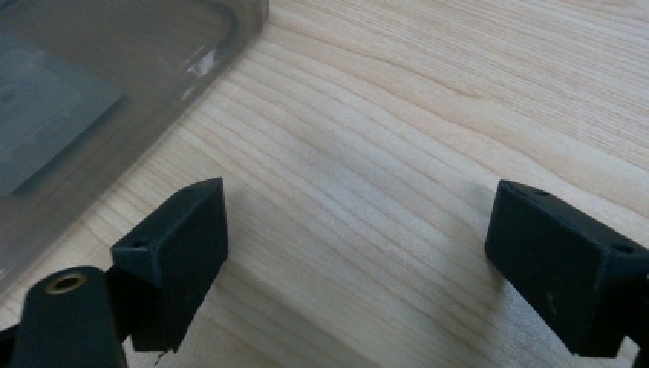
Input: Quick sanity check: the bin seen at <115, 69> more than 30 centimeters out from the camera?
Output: No
